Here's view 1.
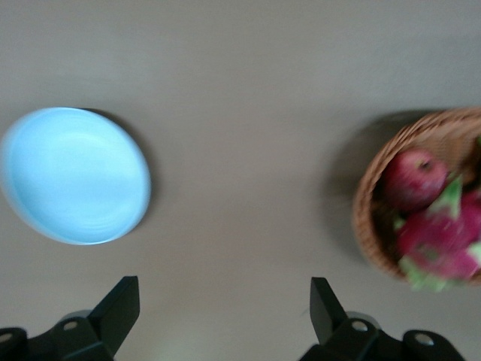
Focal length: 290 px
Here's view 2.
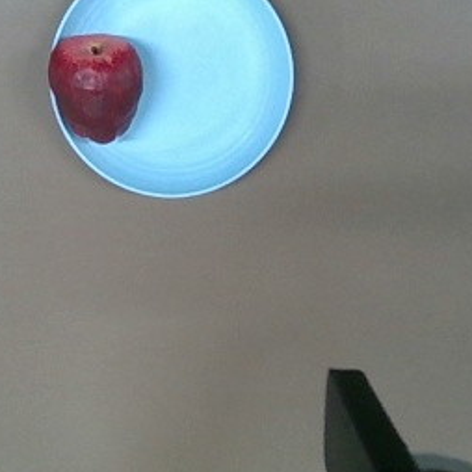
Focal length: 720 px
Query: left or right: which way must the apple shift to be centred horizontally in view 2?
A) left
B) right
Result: B)
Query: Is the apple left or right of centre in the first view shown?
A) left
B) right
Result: B)
